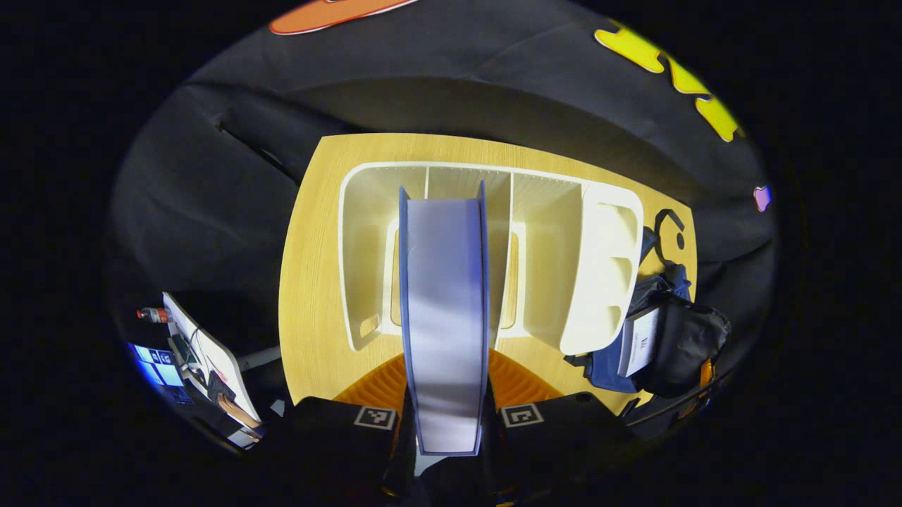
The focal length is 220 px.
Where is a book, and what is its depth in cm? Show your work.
Location: (445, 317)
Edges: (402, 330), (489, 328)
Size in pixels = sqrt((489 - 402)^2 + (330 - 328)^2) = 87 px
Actual size: about 4.3 cm
Depth = focal length * actual size / size in pixels = 220 * 4.3 / 87 = 10.9 cm
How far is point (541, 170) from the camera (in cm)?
38.2
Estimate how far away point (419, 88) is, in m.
0.241
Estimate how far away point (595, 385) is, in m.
0.322
